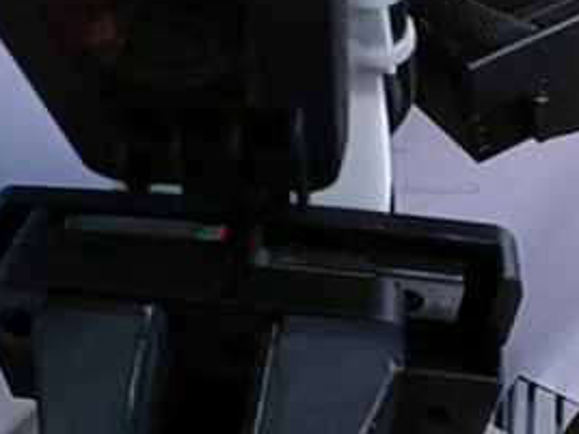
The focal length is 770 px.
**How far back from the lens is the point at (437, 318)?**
13.6 cm

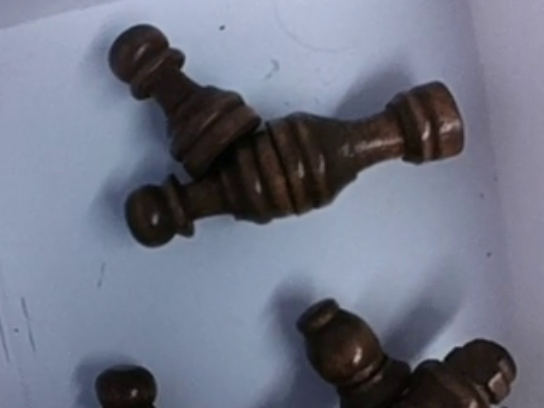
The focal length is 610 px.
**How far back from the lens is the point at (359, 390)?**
9.8 cm

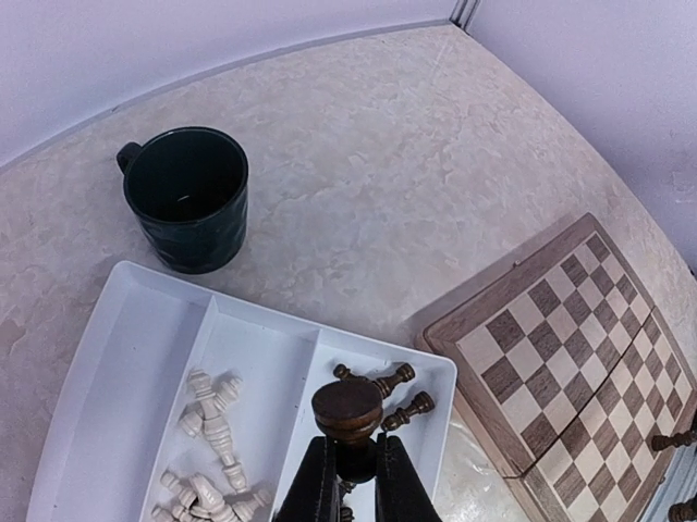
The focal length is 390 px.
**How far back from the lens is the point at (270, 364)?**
27.6 cm

